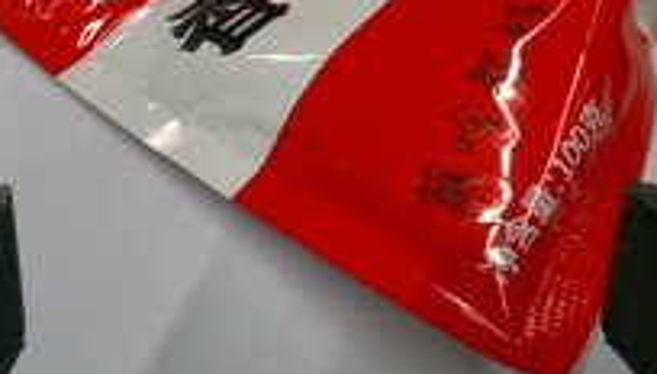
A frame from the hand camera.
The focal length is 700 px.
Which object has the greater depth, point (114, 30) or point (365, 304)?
Point (114, 30).
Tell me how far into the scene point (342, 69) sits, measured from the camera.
Approx. 14.1 cm.
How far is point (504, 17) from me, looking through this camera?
Approx. 13.7 cm.
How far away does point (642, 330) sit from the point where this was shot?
Approx. 9.1 cm.
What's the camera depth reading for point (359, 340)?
Approx. 13.2 cm.
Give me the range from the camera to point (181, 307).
Approx. 13.5 cm.
